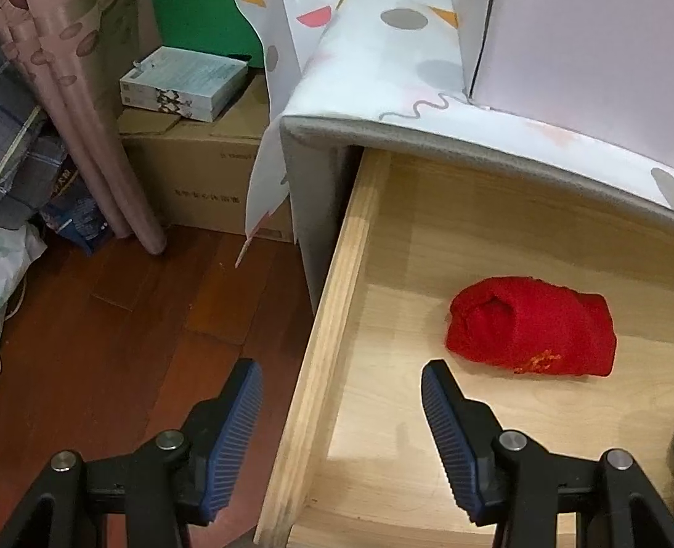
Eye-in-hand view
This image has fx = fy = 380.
Could you work out the distance between the spot at pixel (409, 514) and the spot at pixel (325, 206)?
(1) 5 cm (2) 20 cm (3) 10 cm
2
Who's closer to the camera, the spot at pixel (235, 45) or the spot at pixel (438, 34)?
(1) the spot at pixel (438, 34) (2) the spot at pixel (235, 45)
1
Range to the spot at pixel (499, 304)?
(1) 8 cm (2) 21 cm (3) 13 cm (4) 5 cm
2
Based on this photo, what's the distance between the spot at pixel (438, 34) and the spot at pixel (52, 270)?
(1) 50 cm (2) 141 cm (3) 84 cm (4) 29 cm
3
What's the z-distance of the spot at pixel (409, 514) from the camera?
(1) 85 cm (2) 20 cm (3) 175 cm (4) 41 cm
2
Report the point-to-point distance between the spot at pixel (119, 535) and the spot at pixel (499, 304).
(1) 188 cm (2) 112 cm (3) 315 cm (4) 67 cm
4
In this picture, how far from the camera is the spot at pixel (52, 270)?
(1) 31 cm (2) 66 cm
2
The spot at pixel (325, 206) — depth?
(1) 40 cm (2) 23 cm (3) 13 cm
2
